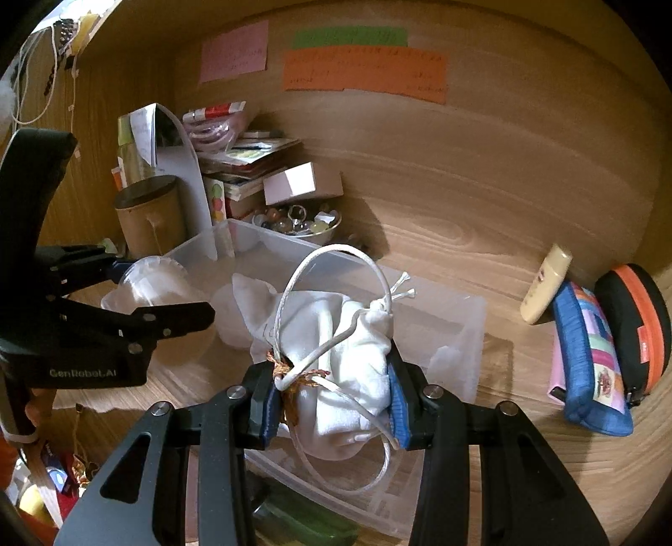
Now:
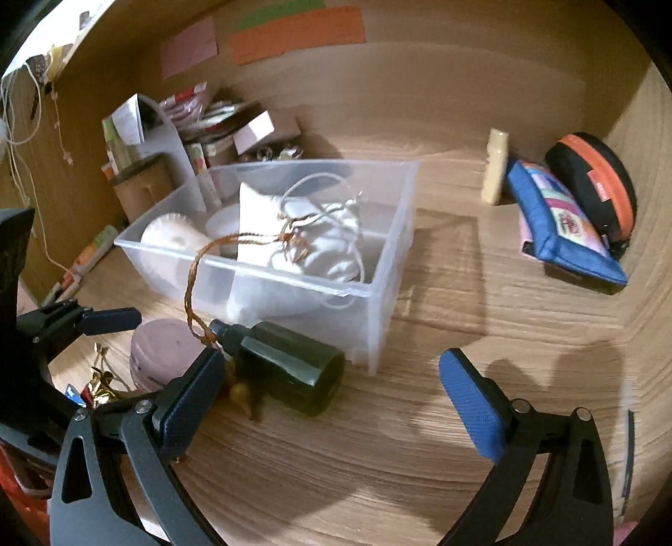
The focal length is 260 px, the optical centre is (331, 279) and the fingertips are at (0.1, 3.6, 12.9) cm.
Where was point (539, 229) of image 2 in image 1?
[577, 391]
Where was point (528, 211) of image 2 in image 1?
[570, 359]
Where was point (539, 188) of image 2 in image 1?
[587, 333]
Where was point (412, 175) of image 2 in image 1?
[478, 319]
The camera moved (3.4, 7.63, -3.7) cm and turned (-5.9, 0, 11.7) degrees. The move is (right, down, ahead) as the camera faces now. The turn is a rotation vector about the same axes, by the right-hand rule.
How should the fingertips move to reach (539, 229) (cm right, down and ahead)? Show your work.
Match in image 1: (577, 391)
Lens distortion: too large to triangulate
Estimated depth ≈ 16.4 cm
Right of the camera ≈ 17.6 cm
Down from the camera ≈ -4.2 cm
From the fingertips = (right, down, depth) - fingertips = (17.6, -4.2, 16.4) - (0.1, 3.6, 12.9) = (17.5, -7.8, 3.5) cm
Between the fingers? no
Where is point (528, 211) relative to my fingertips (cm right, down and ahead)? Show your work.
Match in image 1: (570, 359)
Lens distortion: too large to triangulate
Estimated depth ≈ 19.1 cm
Right of the camera ≈ 19.0 cm
Down from the camera ≈ -6.6 cm
From the fingertips = (right, down, depth) - fingertips = (19.0, -6.6, 19.1) - (0.1, 3.6, 12.9) = (18.9, -10.2, 6.2) cm
Between the fingers? no
